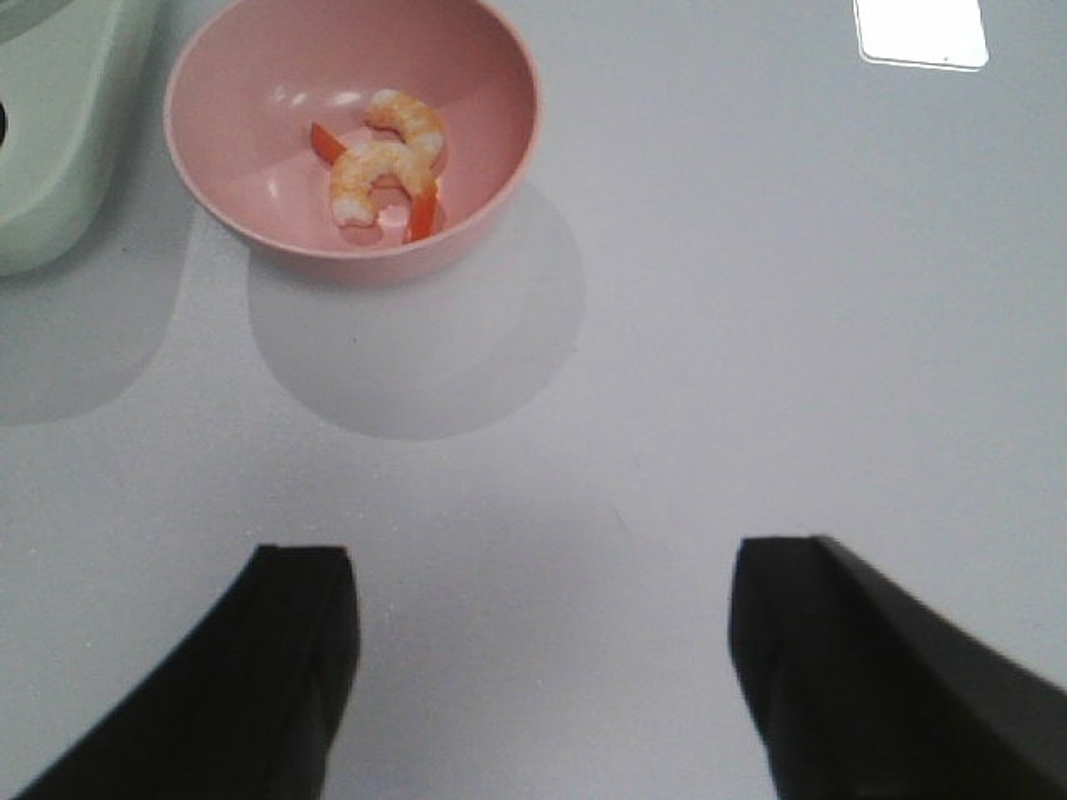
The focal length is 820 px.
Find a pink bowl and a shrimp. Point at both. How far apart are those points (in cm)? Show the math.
Pink bowl: pixel (275, 65), depth ≈ 33.1 cm
Shrimp: pixel (397, 112), depth ≈ 34.6 cm
Gap across the image ≈ 4.8 cm
Depth gap = 34.6 - 33.1 = 1.5 cm
Distance = √(gap across the image² + depth gap²) = √(4.8² + 1.5²) = 5.0 cm
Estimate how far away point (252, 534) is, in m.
0.30
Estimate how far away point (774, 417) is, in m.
0.33
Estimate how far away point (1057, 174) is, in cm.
38.1
